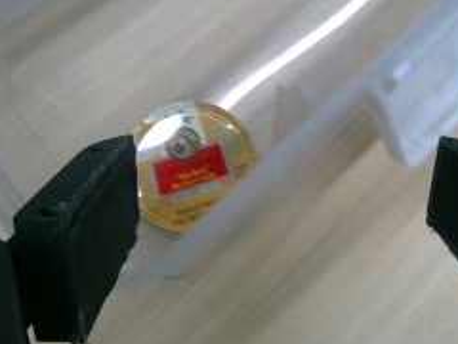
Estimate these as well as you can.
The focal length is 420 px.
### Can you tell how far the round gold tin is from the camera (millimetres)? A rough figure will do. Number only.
216

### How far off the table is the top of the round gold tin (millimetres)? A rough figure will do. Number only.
28

